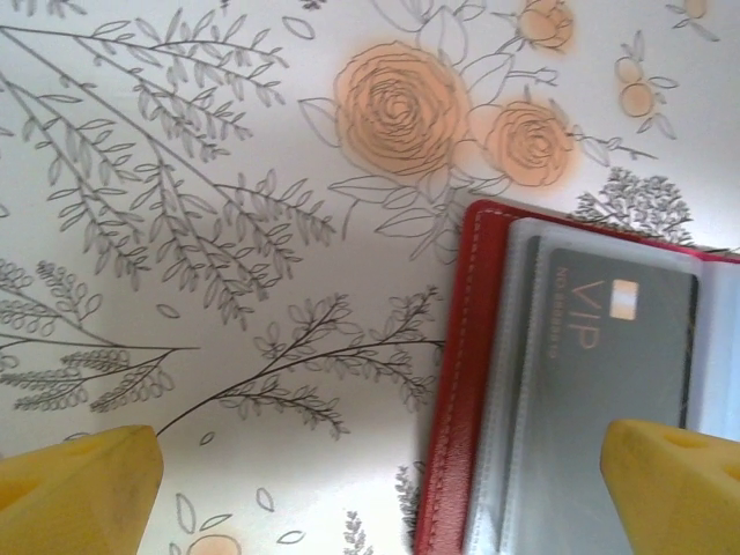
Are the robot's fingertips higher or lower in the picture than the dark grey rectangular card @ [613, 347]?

lower

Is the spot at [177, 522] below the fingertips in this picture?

yes

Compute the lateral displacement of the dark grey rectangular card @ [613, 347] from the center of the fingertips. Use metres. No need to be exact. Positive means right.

0.07

